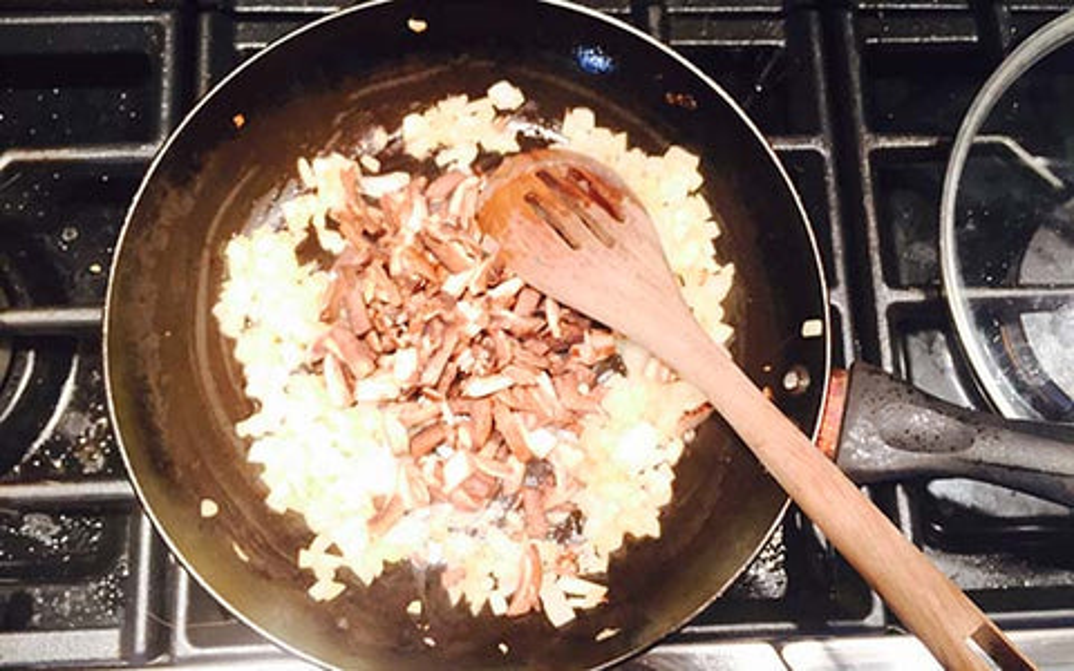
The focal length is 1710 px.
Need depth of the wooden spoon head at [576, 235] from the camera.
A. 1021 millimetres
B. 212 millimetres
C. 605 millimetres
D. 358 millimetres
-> C
